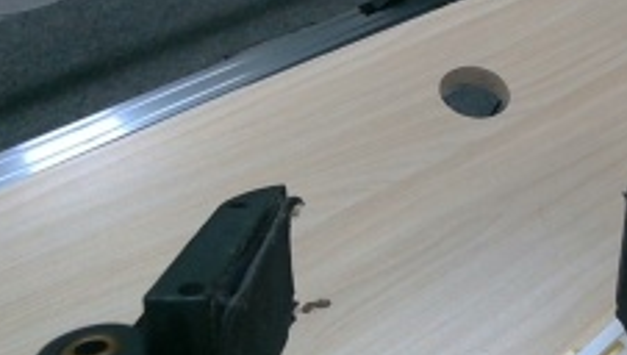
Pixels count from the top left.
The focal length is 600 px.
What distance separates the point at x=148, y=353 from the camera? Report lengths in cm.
7.2 centimetres
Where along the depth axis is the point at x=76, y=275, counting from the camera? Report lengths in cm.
33.9 centimetres
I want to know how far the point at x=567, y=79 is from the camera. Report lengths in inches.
16.2 inches
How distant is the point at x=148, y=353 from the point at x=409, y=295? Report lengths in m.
0.263 metres
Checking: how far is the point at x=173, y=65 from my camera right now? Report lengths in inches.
53.0 inches
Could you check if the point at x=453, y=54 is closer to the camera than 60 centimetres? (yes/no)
yes
